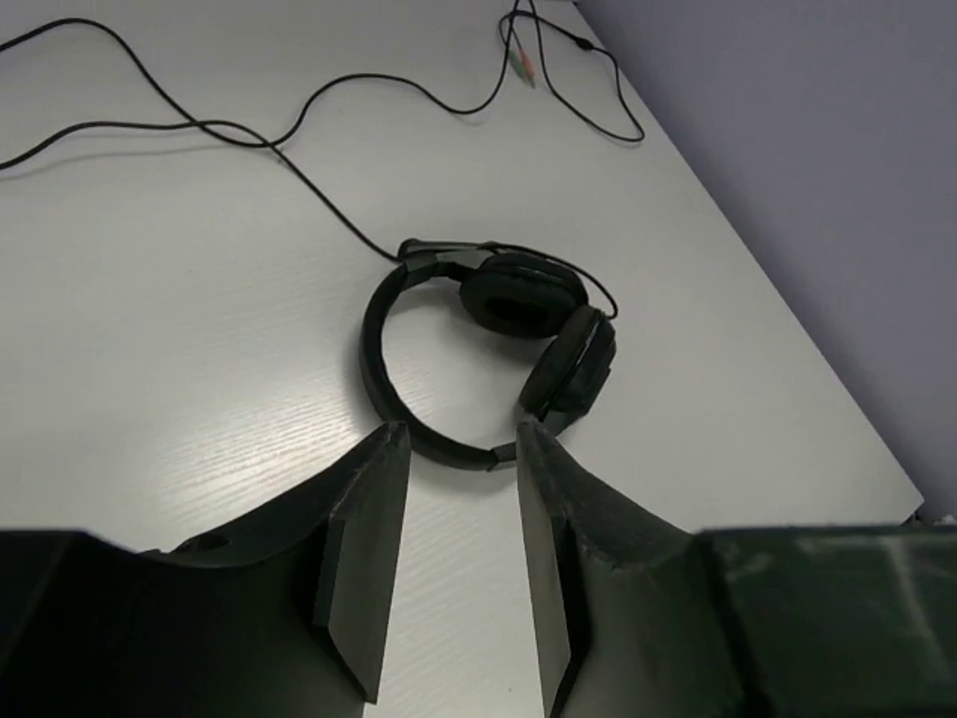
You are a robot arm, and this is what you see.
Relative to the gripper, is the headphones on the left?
no
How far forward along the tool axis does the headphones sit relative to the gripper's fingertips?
0.221 meters
